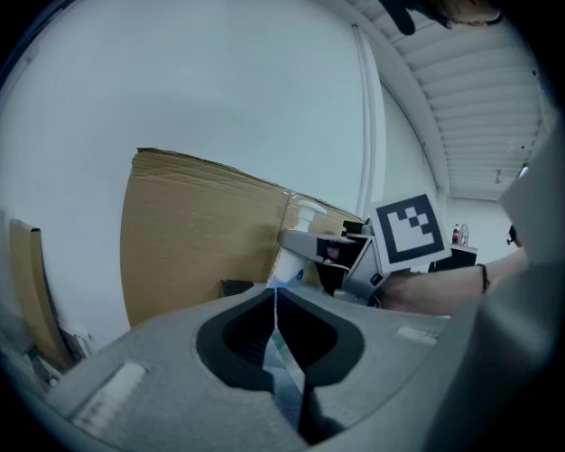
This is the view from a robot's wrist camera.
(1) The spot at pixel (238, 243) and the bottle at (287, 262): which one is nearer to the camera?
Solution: The bottle at (287, 262).
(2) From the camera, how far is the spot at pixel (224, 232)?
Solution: 23.2 centimeters.
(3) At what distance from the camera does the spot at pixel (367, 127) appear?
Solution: 41.8 centimeters.
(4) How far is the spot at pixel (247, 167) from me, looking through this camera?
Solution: 25.8 centimeters.
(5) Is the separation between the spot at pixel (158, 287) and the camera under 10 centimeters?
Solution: No.
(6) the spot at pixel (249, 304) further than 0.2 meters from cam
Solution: No.
